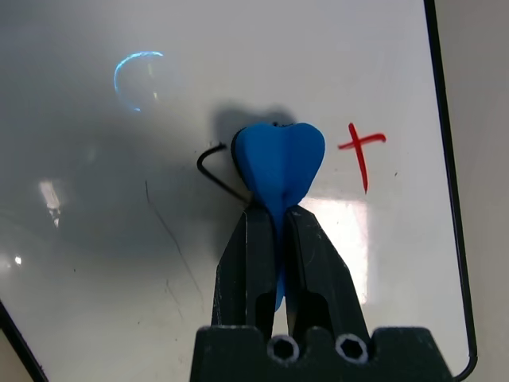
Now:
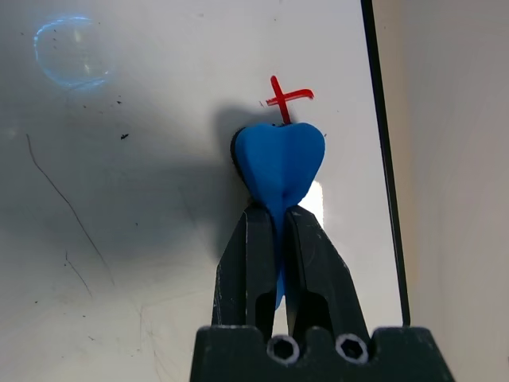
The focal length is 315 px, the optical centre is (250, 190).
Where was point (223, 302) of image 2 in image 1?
on the gripper
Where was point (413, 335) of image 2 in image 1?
on the gripper
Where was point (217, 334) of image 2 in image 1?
on the gripper
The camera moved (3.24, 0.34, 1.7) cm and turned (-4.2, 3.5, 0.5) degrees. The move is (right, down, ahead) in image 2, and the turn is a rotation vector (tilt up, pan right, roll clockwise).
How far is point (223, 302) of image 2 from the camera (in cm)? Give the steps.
In image 1: it moves with the camera, so can't triangulate
Estimated depth ≈ 7.6 cm
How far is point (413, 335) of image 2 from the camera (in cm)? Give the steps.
In image 1: it moves with the camera, so can't triangulate
Estimated depth ≈ 6.4 cm
